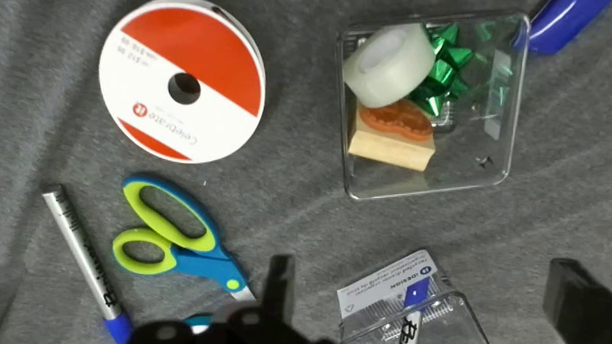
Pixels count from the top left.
Work out how far the marker is from the camera's viewpoint. Measure in centimetres. Reply in plain English.
The depth at the marker is 39.8 cm.
10 cm wide hole, the white tape roll pass or not
True or false?
true
Taking depth into account, what's the distance between the shiny green bow near (444, 75) and the wooden stamp near (392, 145) in centimetres? Reply in plain English.
The estimated distance from the wooden stamp to the shiny green bow is 6.0 cm.
How much distance separates the camera from the red-and-white spool in centimetres? Reply in plain English.
The camera is separated from the red-and-white spool by 30.9 cm.
